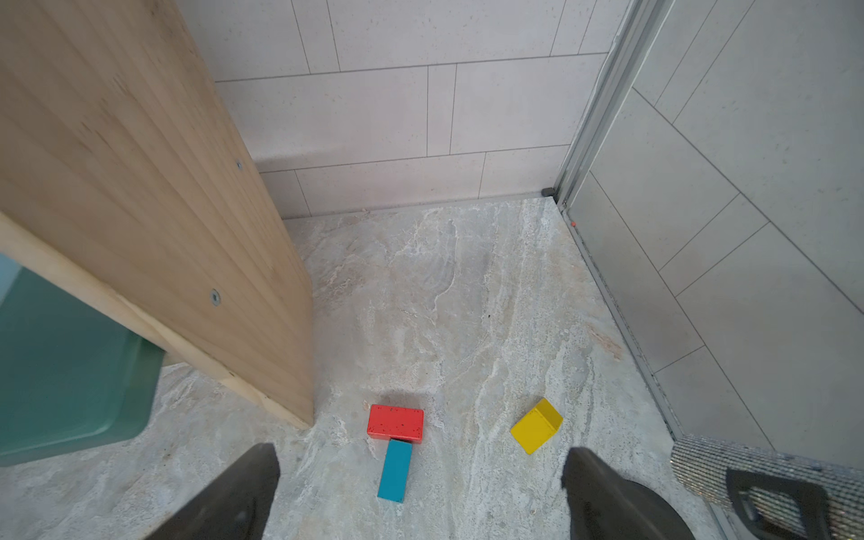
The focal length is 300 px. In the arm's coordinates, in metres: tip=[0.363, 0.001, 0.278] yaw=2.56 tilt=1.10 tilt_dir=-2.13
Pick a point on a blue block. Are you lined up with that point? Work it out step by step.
Blue block: pixel (394, 475)
Where the gripper would land if it went straight down: (431, 501)
Error right in the picture ~ -0.037 m
Error up in the picture ~ 0.019 m
Picture right, in the arm's axes = (cos(yaw), sin(yaw)) = (cos(2.56), sin(2.56)) = (-0.836, 0.549)
Picture up, in the arm's axes = (-sin(yaw), cos(yaw)) = (-0.549, -0.836)
Move = error right * picture right + error up * picture up = -0.037 * (-0.836, 0.549) + 0.019 * (-0.549, -0.836) = (0.021, -0.036) m
New position = tip + move = (0.363, 0.001) + (0.021, -0.036) = (0.384, -0.035) m
Length of the move = sqrt(0.021**2 + (-0.036)**2) = 0.042 m
Lined up (within 0.02 m)? 0.042 >= 0.02, so no
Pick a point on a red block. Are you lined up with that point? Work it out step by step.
Red block: pixel (394, 422)
Where the gripper would land if it went straight down: (431, 501)
Error right in the picture ~ -0.040 m
Error up in the picture ~ 0.064 m
Picture right, in the arm's axes = (cos(yaw), sin(yaw)) = (cos(2.56), sin(2.56)) = (-0.836, 0.549)
Picture up, in the arm's axes = (-sin(yaw), cos(yaw)) = (-0.549, -0.836)
Move = error right * picture right + error up * picture up = -0.040 * (-0.836, 0.549) + 0.064 * (-0.549, -0.836) = (-0.002, -0.075) m
New position = tip + move = (0.363, 0.001) + (-0.002, -0.075) = (0.361, -0.074) m
Length of the move = sqrt((-0.002)**2 + (-0.075)**2) = 0.075 m
Lined up (within 0.02 m)? 0.075 >= 0.02, so no
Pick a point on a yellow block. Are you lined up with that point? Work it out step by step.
Yellow block: pixel (538, 426)
Where the gripper would land if it went straight down: (431, 501)
Error right in the picture ~ 0.115 m
Error up in the picture ~ 0.062 m
Picture right, in the arm's axes = (cos(yaw), sin(yaw)) = (cos(2.56), sin(2.56)) = (-0.836, 0.549)
Picture up, in the arm's axes = (-sin(yaw), cos(yaw)) = (-0.549, -0.836)
Move = error right * picture right + error up * picture up = 0.115 * (-0.836, 0.549) + 0.062 * (-0.549, -0.836) = (-0.130, 0.011) m
New position = tip + move = (0.363, 0.001) + (-0.130, 0.011) = (0.233, 0.012) m
Length of the move = sqrt((-0.130)**2 + 0.011**2) = 0.130 m
Lined up (within 0.02 m)? 0.130 >= 0.02, so no
